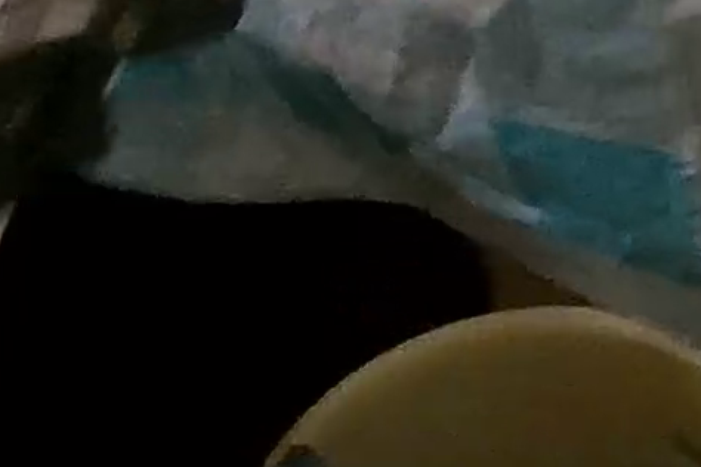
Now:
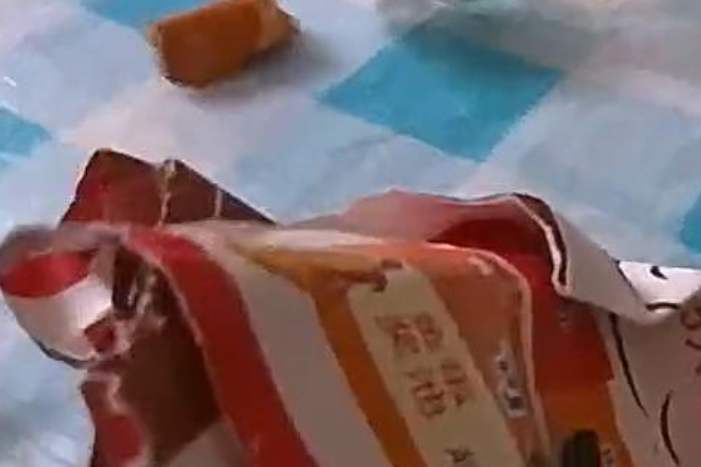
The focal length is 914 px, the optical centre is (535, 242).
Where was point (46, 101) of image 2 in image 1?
out of view
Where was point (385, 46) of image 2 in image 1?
out of view
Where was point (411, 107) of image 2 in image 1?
out of view
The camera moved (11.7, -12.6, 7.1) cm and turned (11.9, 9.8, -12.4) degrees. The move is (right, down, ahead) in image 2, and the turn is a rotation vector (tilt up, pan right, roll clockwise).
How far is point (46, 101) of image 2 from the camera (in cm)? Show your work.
Same point in image 1: out of view, so can't triangulate
Estimated depth ≈ 25.3 cm
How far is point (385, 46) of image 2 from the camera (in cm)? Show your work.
Same point in image 1: out of view, so can't triangulate
Estimated depth ≈ 28.5 cm
